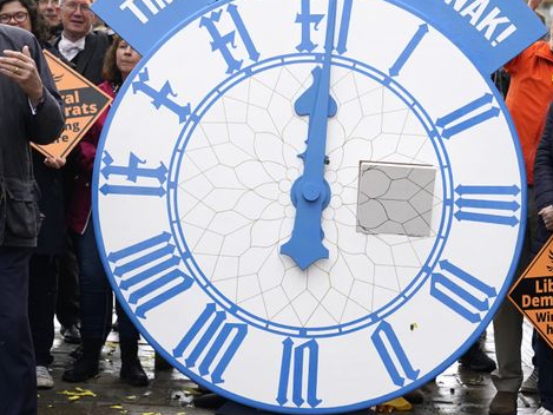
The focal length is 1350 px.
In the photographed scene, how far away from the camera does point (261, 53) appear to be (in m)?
6.49

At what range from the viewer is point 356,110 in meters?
6.51

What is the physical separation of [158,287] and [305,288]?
708mm

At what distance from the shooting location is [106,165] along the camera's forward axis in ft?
21.3

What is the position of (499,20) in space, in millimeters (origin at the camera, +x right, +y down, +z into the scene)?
(1080, -905, 6536)

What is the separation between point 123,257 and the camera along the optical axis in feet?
21.4

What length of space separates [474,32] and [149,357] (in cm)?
314

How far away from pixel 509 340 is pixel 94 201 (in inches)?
90.3

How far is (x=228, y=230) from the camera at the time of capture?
6.54 meters

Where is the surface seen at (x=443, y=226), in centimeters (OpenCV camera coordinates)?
(80, 9, 652)

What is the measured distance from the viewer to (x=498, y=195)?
6.52 m

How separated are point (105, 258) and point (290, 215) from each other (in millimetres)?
914

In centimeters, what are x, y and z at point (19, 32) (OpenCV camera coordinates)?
(-106, -72, 556)

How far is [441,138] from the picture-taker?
21.3ft

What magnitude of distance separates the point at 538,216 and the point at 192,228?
182 centimetres

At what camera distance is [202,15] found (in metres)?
6.47

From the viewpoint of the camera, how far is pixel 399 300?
21.4ft

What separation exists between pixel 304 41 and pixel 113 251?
1.36 m
